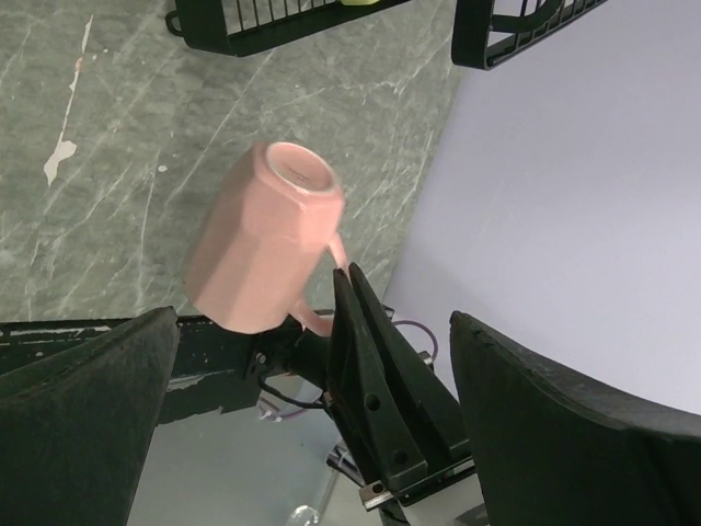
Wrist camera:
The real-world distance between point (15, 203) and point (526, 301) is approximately 28 inches.
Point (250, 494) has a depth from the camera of 27 inches.
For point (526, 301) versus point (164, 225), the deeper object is point (526, 301).
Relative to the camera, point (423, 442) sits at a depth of 10 inches.
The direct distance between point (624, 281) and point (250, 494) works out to 25 inches.
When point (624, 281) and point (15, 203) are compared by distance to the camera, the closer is point (15, 203).
